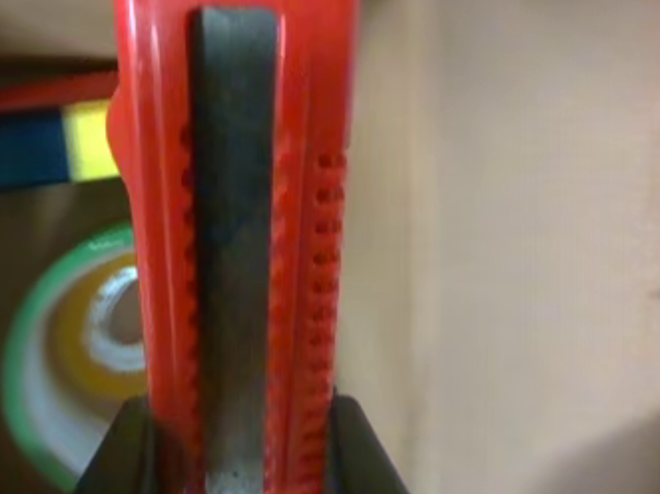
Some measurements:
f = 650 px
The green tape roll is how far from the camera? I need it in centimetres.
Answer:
20.9
